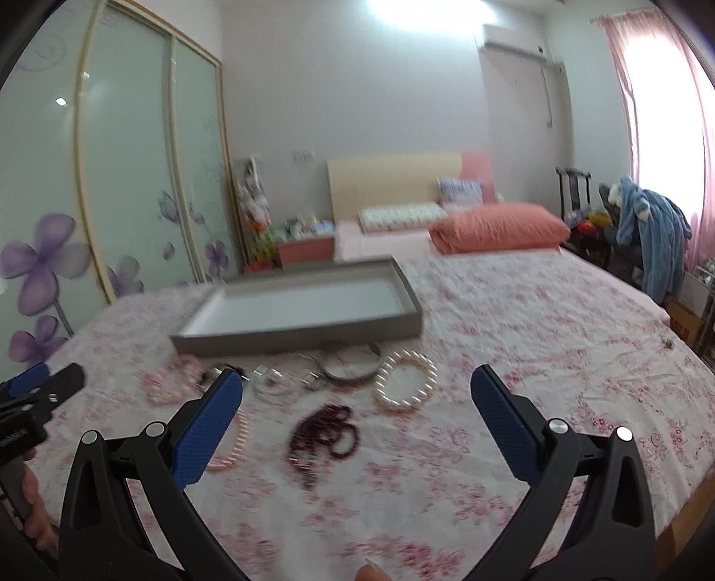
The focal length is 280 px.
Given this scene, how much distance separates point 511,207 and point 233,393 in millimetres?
1562

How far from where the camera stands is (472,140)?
6.939ft

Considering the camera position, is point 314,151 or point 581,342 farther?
point 314,151

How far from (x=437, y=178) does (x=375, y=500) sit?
241.4 centimetres

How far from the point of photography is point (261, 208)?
212.2 cm

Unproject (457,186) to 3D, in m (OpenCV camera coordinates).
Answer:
(0.849, -0.874, 2.105)

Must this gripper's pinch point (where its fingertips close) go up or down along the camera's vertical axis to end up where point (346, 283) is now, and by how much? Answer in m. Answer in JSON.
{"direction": "up", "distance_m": 0.049}

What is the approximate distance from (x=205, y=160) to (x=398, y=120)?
5.340 ft

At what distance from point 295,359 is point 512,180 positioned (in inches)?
109.99

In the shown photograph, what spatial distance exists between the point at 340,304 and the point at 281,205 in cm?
215.3

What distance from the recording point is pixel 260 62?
68.65 inches

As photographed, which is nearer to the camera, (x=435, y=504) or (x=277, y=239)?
(x=435, y=504)

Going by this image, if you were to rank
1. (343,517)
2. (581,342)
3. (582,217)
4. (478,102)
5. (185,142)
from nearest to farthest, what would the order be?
(343,517), (581,342), (185,142), (582,217), (478,102)

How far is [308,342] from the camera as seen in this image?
0.30m

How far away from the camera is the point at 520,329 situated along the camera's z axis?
285 mm

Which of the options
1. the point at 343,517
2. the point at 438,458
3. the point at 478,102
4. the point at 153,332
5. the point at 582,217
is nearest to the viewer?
the point at 343,517

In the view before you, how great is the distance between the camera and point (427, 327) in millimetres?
320

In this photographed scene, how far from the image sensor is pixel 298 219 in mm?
2322

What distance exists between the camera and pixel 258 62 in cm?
174.1

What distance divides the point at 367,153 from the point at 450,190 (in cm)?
76.8

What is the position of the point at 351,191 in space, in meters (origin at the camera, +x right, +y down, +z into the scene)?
(-0.047, -0.832, 2.216)

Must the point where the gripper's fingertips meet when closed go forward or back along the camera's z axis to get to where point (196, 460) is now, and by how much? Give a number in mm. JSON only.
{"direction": "back", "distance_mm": 67}

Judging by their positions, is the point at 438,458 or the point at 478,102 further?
the point at 478,102

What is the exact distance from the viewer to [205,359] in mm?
299

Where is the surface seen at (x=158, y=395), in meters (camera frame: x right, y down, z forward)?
(-0.224, 0.119, 0.235)

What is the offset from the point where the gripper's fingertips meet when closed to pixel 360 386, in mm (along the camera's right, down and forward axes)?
(2, 52, 115)

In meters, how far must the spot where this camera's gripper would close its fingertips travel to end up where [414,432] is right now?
0.10
